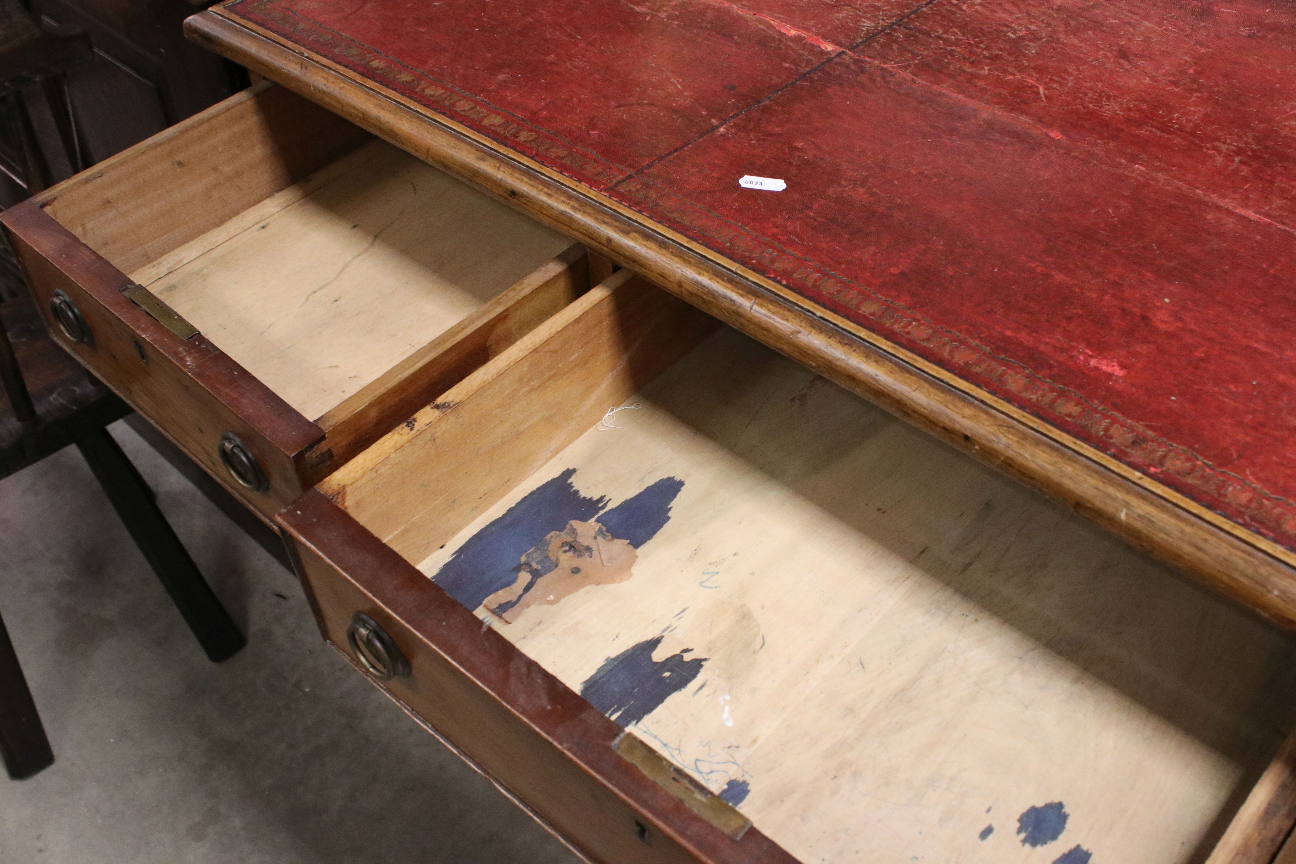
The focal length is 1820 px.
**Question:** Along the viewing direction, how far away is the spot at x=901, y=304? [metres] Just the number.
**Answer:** 0.886

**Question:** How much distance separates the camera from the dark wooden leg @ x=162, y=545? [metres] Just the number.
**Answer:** 1.351

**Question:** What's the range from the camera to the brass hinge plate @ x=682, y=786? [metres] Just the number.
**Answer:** 0.790

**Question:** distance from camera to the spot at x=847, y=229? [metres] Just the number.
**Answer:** 0.923

